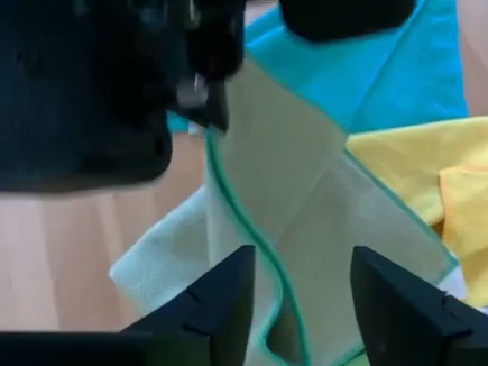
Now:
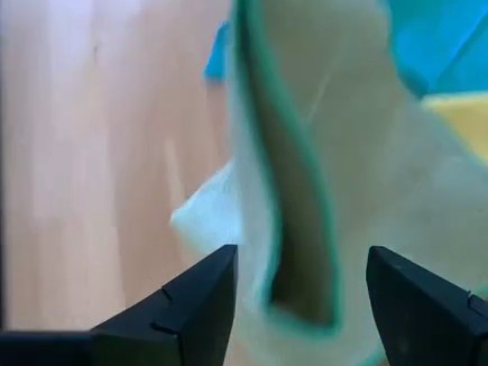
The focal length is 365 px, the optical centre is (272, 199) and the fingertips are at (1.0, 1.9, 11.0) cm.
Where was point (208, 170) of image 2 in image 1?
[145, 221]
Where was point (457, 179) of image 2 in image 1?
[377, 208]
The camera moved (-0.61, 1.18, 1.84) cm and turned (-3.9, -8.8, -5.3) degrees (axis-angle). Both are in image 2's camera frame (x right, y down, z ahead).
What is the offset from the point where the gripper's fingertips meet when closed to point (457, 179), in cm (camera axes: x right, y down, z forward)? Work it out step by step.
In image 1: (377, 208)
Lens distortion: small
Corrected for the turn = (377, 208) rotated by (3.9, 8.8, 5.3) degrees = (441, 196)
Parallax in y = 196 - 179 = 17 px
Pixels from centre = 196 - 199 = -3 px
Depth = (focal length * move down - pixels from centre * move ahead) / parallax = (365 * 1.18 - (-3) * 1.84) / 17 = (430.7 - (-5.52)) / 17 = 436.22 / 17 = 25.7 cm
Right of the camera = (x - centre x) * depth / focal length = (457 - 272) * 25.7 / 365 = 13.0 cm
Down from the camera = (y - centre y) * depth / focal length = (179 - 199) * 25.7 / 365 = -1.4 cm
From the fingertips = (right, down, depth) - fingertips = (13.0, -1.4, 25.7) - (1.0, 1.9, 11.0) = (12.0, -3.3, 14.7) cm
Between the fingers? no
